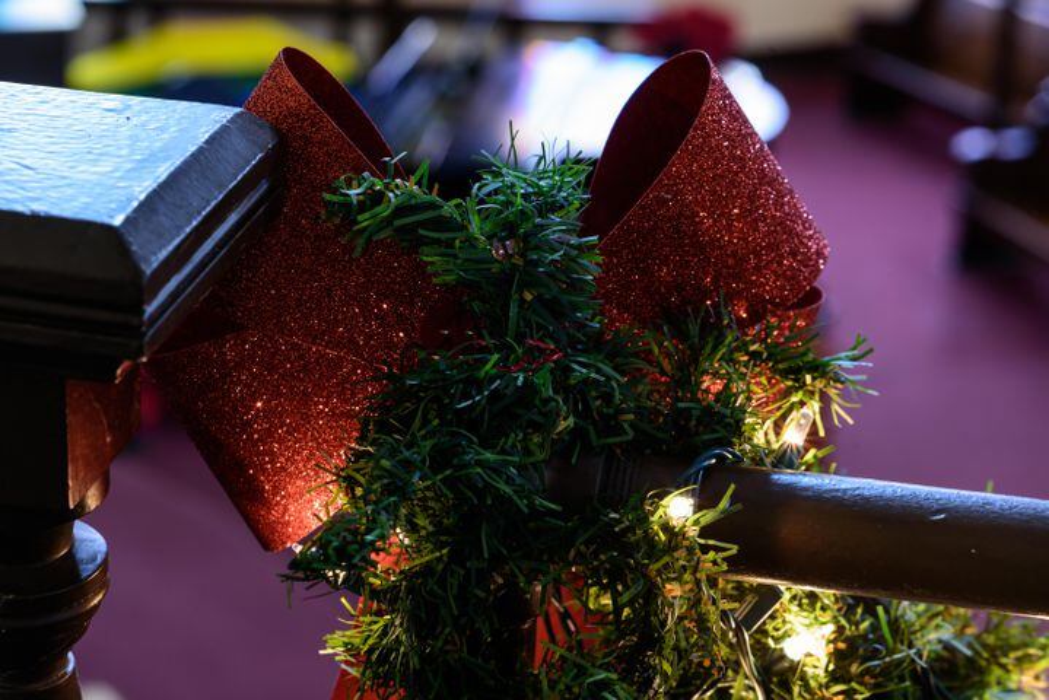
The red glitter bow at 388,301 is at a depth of 730 millimetres.
